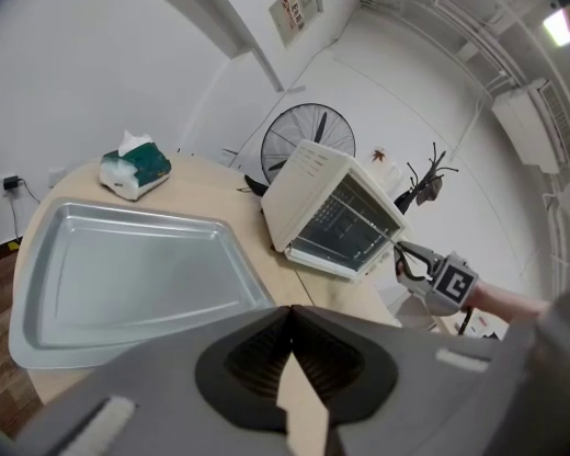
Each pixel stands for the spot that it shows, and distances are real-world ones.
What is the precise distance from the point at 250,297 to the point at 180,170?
1.390 ft

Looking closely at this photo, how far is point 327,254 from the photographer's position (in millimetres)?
493

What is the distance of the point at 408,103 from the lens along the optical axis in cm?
119.7

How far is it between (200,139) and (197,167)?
0.83 meters

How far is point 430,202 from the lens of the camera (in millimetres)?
1407

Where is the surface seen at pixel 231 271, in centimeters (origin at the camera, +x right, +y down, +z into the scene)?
(-9.1, 7.4, 27.0)

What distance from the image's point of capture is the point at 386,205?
382mm

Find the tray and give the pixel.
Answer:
[127, 272]

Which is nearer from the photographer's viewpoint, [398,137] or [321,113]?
[321,113]

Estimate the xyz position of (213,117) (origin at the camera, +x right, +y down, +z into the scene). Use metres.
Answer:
(-0.548, -0.842, 1.064)

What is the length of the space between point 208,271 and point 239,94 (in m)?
1.41

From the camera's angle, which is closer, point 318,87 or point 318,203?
point 318,203

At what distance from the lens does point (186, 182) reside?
40.5cm

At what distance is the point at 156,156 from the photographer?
274mm

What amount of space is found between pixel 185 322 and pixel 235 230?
0.24m

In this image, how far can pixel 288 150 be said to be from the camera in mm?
1162

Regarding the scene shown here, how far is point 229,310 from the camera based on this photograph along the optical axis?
210 millimetres

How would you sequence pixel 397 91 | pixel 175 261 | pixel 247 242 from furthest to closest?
pixel 397 91
pixel 247 242
pixel 175 261
